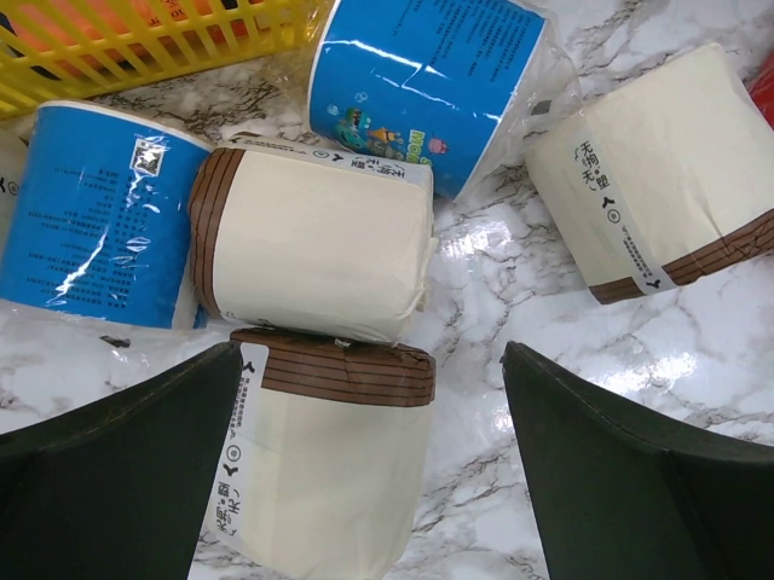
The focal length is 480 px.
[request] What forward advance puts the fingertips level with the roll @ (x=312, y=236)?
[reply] ~82 mm
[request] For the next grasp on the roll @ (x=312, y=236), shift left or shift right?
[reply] Left
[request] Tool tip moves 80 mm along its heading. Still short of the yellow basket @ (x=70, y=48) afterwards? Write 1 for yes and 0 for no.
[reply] 1
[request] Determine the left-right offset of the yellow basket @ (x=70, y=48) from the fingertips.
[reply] 173 mm left
